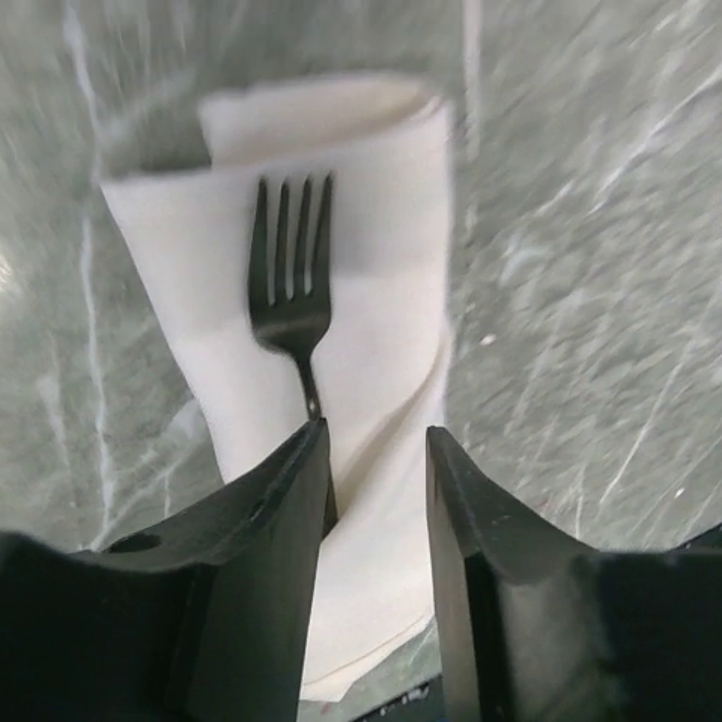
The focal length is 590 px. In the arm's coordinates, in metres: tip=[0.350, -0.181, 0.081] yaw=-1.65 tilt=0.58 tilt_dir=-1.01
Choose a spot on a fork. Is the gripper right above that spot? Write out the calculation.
Fork: pixel (289, 292)
Where the gripper would land: (304, 342)
Gap right in the picture ≈ -0.003 m
Gap up in the picture ≈ 0.018 m
Picture right, in the arm's axes = (cos(yaw), sin(yaw)) = (cos(-1.65), sin(-1.65)) = (-0.079, -0.997)
Picture up, in the arm's axes = (-sin(yaw), cos(yaw)) = (0.997, -0.079)
Move = gap right · picture right + gap up · picture up = -0.003 · (-0.079, -0.997) + 0.018 · (0.997, -0.079) = (0.018, 0.002) m
Target = tip + move = (0.350, -0.181) + (0.018, 0.002) = (0.368, -0.179) m
Distance to move = √(0.018² + 0.002²) = 0.018 m
Lined up (within 0.02 m)? 0.018 < 0.02, so yes
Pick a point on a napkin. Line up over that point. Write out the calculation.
Napkin: pixel (373, 128)
Where the gripper would land: (304, 342)
Gap right in the picture ≈ 0.023 m
Gap up in the picture ≈ 0.064 m
Picture right, in the arm's axes = (cos(yaw), sin(yaw)) = (cos(-1.65), sin(-1.65)) = (-0.079, -0.997)
Picture up, in the arm's axes = (-sin(yaw), cos(yaw)) = (0.997, -0.079)
Move = gap right · picture right + gap up · picture up = 0.023 · (-0.079, -0.997) + 0.064 · (0.997, -0.079) = (0.062, -0.028) m
Target = tip + move = (0.350, -0.181) + (0.062, -0.028) = (0.412, -0.209) m
Distance to move = √(0.062² + (-0.028)²) = 0.068 m
Lined up before the move (within 0.02 m)? 0.068 ≥ 0.02, so no
